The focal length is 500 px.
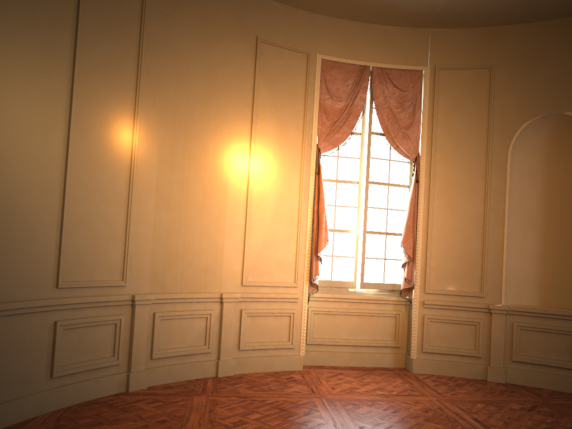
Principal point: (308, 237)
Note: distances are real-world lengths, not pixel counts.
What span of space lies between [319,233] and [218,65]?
2162mm

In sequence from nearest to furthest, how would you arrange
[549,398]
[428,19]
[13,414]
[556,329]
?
[13,414] → [549,398] → [556,329] → [428,19]

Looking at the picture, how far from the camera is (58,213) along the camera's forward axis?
393cm

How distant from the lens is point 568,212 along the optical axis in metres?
5.95

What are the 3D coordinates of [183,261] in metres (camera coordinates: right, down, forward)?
(-1.28, 0.25, 5.05)

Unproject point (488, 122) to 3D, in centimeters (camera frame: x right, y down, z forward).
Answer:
(217, -139, 599)

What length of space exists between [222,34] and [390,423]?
424 cm

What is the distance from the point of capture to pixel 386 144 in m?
6.26

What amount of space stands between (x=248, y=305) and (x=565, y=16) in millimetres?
4921

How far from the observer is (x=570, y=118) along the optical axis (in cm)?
571

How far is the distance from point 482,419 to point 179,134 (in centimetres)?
392

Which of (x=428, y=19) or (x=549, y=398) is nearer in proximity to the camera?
(x=549, y=398)

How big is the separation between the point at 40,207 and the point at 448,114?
15.1 feet

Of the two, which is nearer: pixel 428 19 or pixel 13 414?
pixel 13 414

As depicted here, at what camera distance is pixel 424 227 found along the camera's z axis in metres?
6.07

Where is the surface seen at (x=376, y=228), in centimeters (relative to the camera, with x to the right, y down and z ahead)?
(84, -11, 619)

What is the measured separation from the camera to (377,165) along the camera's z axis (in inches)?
245

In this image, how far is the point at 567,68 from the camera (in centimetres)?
568

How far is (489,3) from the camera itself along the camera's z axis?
5531 mm

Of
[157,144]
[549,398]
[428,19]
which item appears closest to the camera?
[157,144]

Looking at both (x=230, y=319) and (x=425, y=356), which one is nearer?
(x=230, y=319)

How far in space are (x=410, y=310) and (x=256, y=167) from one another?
261cm

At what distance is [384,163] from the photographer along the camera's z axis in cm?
624
